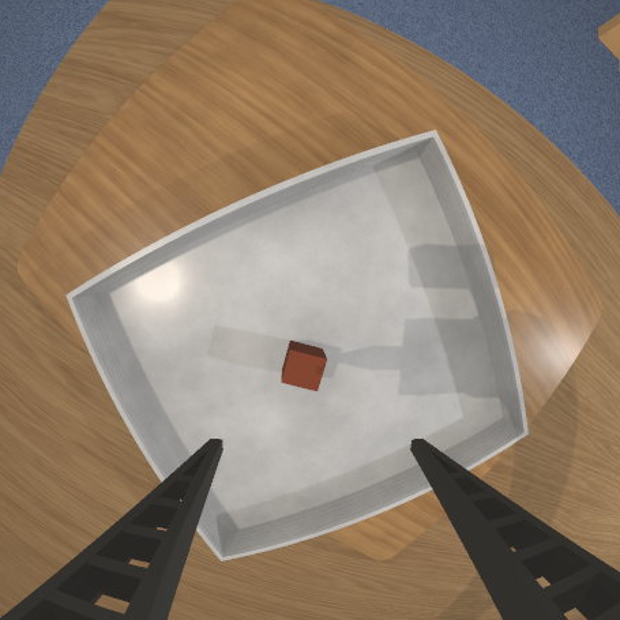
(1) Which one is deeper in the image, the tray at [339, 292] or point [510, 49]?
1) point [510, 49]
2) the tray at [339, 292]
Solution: 1)
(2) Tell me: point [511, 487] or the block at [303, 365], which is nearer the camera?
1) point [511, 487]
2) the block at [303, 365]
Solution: 2)
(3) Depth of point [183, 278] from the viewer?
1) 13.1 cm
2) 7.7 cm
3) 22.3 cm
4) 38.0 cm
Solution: 3)
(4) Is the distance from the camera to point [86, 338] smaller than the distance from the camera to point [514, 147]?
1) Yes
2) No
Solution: 1)
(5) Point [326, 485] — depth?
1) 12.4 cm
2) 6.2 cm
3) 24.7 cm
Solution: 3)
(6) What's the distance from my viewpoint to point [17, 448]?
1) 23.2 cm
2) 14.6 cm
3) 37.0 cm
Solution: 1)
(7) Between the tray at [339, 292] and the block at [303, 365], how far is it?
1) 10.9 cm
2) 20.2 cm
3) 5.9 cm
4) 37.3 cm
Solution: 3)
